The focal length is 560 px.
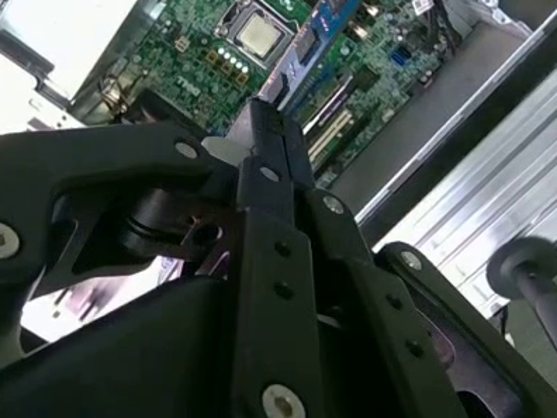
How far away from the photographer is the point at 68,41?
39.4cm

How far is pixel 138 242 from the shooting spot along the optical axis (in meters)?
0.111

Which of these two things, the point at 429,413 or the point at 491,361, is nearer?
the point at 429,413

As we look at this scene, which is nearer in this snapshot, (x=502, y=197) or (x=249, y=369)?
(x=249, y=369)

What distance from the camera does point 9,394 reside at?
0.196 ft

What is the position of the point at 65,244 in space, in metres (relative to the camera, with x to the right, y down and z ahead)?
(-0.038, 0.006, 0.097)

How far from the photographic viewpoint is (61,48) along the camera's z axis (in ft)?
1.300

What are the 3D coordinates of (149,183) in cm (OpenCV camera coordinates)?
(-2.5, -0.5, 10.5)

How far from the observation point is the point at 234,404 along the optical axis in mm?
66

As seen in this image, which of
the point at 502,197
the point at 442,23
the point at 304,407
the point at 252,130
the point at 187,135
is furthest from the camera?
the point at 502,197

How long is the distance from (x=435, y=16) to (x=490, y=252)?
31.2cm

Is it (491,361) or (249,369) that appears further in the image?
(491,361)

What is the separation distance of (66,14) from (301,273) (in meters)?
0.363

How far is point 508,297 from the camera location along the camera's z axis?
2.247 feet

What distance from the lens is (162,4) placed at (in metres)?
0.518

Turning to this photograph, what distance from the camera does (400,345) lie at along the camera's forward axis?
8.9 cm

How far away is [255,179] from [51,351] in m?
0.061

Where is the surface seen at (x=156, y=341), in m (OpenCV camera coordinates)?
(-0.017, 0.018, 0.076)

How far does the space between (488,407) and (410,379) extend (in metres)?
0.034

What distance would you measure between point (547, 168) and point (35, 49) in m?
0.528

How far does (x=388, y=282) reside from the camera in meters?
0.105

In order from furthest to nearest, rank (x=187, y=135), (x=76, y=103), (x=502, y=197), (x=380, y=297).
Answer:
1. (x=502, y=197)
2. (x=76, y=103)
3. (x=187, y=135)
4. (x=380, y=297)

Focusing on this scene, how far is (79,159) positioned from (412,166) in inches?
14.27
